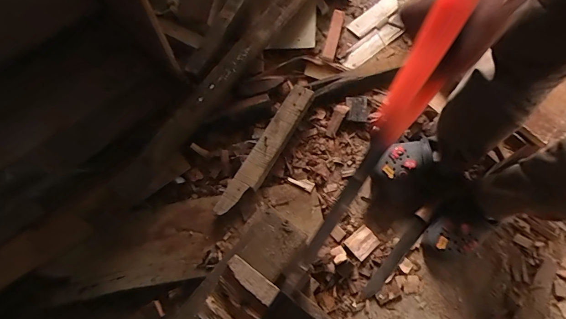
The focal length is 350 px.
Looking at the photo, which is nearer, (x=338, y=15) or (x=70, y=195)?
(x=70, y=195)

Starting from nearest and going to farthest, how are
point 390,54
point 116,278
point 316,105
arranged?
point 116,278, point 316,105, point 390,54

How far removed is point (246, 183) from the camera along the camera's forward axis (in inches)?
33.35

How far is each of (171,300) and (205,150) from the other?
371mm

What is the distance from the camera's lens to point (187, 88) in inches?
41.00

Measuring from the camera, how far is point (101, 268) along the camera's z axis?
79.6 centimetres

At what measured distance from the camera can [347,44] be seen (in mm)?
1083

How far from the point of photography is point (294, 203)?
856mm

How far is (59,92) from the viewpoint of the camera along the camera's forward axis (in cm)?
114.3

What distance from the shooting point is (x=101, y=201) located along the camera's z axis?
0.804 metres

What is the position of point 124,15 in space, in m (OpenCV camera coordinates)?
(-0.528, -0.481, 1.188)

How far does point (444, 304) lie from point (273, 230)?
0.660 meters

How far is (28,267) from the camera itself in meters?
0.806

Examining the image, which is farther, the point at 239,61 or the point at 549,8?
the point at 239,61

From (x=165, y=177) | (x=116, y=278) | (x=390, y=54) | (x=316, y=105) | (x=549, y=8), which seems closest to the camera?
(x=549, y=8)

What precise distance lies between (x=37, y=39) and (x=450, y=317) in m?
1.275

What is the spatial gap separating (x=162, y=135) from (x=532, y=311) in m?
0.944

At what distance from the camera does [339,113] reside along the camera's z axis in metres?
0.959

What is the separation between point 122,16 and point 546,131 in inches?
49.17

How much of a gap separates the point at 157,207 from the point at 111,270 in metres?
0.168

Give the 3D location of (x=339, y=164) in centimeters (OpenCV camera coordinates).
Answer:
(15.0, 1.2, 93.1)

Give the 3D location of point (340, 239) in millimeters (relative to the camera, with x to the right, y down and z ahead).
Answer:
(140, 195, 850)

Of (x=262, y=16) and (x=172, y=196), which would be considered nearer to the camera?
(x=172, y=196)
